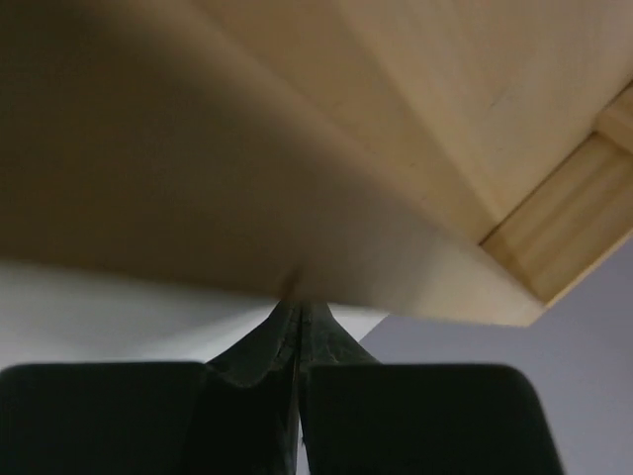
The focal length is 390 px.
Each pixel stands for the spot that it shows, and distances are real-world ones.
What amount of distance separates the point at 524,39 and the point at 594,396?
422 millimetres

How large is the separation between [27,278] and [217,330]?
7.1 cm

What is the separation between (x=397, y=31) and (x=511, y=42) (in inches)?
2.02

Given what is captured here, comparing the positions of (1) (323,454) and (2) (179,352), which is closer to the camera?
(1) (323,454)

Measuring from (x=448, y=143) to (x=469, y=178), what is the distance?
3.7cm

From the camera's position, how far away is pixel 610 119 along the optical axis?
20.9 centimetres

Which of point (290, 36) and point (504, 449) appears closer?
point (504, 449)

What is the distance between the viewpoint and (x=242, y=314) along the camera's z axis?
148mm

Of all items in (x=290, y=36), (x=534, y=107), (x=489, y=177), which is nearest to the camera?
(x=290, y=36)

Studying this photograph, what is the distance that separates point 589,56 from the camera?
0.157 meters

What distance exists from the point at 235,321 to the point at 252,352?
7.0 cm

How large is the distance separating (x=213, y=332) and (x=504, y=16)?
13.9cm

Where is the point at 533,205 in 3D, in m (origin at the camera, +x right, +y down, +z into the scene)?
(0.132, -0.021, 0.238)

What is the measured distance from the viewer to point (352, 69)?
0.309 feet

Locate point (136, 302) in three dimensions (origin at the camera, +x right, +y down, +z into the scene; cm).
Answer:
(-5.2, 1.8, 11.1)

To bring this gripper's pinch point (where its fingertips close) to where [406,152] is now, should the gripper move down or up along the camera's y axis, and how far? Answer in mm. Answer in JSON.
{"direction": "up", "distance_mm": 49}

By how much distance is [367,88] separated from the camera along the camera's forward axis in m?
0.101

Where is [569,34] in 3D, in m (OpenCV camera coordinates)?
(0.088, -0.073, 0.136)

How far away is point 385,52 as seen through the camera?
9.6 centimetres

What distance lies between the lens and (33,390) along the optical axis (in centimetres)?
3.3

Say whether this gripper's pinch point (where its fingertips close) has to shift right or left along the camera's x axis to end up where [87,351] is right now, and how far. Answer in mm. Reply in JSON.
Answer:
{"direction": "left", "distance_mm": 63}

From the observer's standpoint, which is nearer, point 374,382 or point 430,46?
point 374,382

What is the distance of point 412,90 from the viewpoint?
0.111 meters

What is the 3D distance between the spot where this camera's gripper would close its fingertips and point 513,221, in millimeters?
161

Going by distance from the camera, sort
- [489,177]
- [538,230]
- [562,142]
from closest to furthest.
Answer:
[489,177] → [562,142] → [538,230]

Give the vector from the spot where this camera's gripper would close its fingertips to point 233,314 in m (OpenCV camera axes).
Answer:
(-0.026, 0.008, -0.005)

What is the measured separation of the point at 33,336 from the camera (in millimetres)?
98
